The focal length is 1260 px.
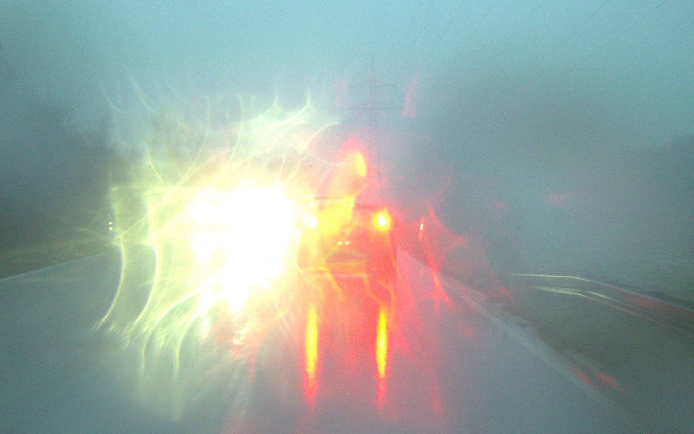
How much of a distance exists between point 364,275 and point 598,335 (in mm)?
7498

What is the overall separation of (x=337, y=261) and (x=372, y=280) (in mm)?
622

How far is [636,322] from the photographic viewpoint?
12577 millimetres

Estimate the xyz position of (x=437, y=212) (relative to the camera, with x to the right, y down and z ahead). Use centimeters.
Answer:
(276, -13, 3832)

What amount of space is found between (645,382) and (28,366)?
5.35 metres

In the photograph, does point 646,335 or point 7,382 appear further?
point 646,335

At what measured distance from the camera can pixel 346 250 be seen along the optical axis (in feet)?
65.5

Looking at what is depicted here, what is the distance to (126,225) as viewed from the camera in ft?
125

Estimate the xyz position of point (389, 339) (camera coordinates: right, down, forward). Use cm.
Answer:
(67, 192, 1996)

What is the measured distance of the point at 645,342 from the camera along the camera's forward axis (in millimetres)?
11677

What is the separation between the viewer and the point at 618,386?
10.2m

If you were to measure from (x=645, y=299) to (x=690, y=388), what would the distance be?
2897mm

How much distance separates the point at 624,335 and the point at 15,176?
111ft

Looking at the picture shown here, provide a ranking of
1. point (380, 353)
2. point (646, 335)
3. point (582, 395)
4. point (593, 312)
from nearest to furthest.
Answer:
point (582, 395) < point (646, 335) < point (593, 312) < point (380, 353)

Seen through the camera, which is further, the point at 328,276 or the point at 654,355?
the point at 328,276

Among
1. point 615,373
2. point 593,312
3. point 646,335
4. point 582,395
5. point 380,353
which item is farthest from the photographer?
point 380,353

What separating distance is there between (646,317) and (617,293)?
8.11ft

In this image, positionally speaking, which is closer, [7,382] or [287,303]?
[7,382]

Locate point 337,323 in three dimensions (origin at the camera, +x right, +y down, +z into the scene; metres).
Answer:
(-0.15, 1.67, 20.01)

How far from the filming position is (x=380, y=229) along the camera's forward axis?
20.0 meters

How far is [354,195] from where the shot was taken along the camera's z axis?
66.9 feet

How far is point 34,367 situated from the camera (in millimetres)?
11291

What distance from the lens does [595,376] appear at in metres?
10.9
